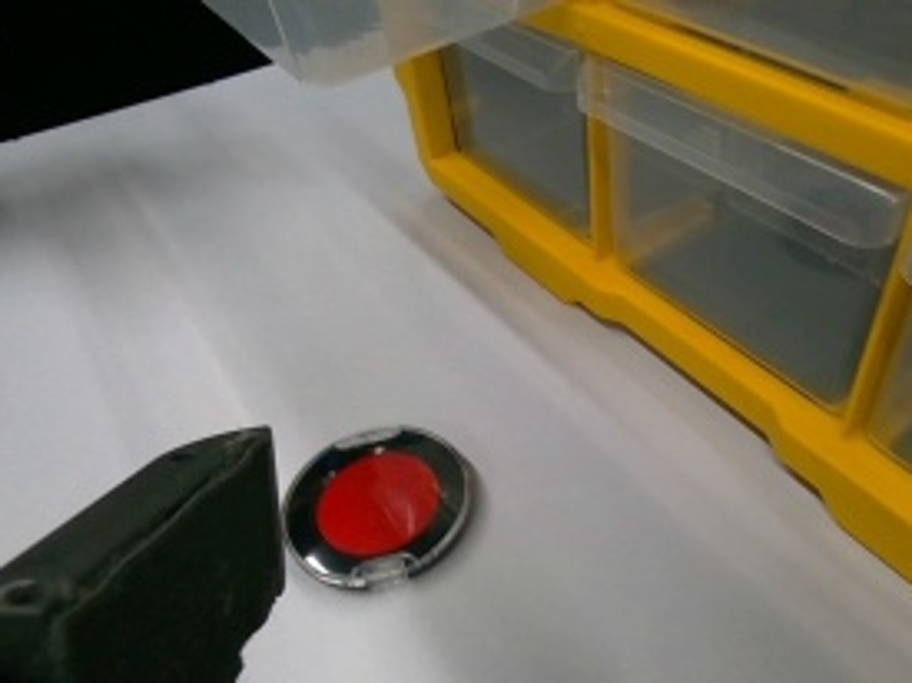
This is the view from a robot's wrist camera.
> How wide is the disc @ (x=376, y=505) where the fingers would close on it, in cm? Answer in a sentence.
A gripper closing on the disc @ (x=376, y=505) needs an opening of about 5.9 centimeters.
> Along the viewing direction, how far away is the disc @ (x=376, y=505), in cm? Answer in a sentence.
Along the camera's viewing axis, the disc @ (x=376, y=505) is 23.5 centimeters out.
